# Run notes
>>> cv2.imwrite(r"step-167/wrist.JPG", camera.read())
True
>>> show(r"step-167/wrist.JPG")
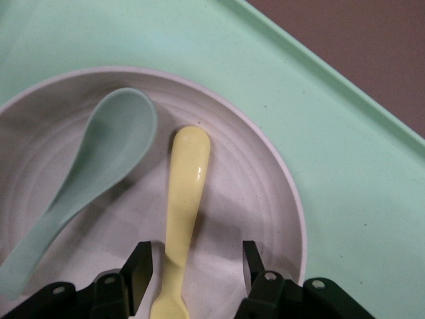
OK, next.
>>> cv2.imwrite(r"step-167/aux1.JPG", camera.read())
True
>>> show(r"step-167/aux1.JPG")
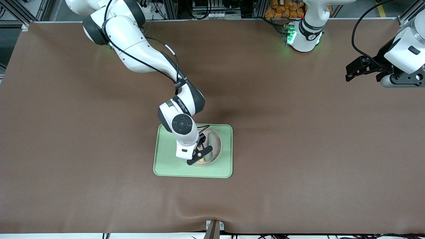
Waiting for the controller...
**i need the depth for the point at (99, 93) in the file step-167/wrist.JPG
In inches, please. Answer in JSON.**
{"value_in": 5.4}

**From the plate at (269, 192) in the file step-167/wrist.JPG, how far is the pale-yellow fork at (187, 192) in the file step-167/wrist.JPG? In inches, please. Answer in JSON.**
{"value_in": 2.0}

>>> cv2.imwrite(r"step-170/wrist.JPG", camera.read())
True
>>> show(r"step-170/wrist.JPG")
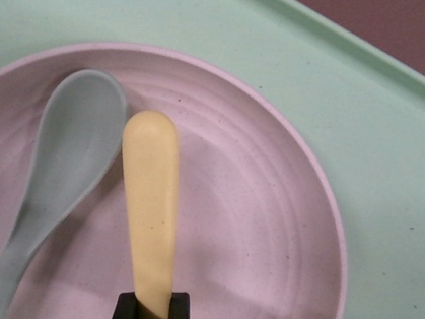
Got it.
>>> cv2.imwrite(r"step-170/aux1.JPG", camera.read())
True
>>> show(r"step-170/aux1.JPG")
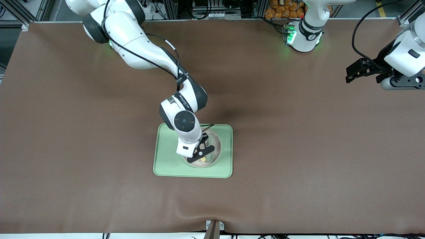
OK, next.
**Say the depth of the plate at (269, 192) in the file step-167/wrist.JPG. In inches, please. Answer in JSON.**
{"value_in": 6.3}

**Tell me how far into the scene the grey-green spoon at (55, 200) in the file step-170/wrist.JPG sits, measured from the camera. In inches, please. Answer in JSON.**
{"value_in": 6.7}

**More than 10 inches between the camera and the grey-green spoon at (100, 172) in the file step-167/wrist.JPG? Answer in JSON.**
{"value": false}

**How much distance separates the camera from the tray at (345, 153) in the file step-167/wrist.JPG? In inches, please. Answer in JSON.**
{"value_in": 6.4}

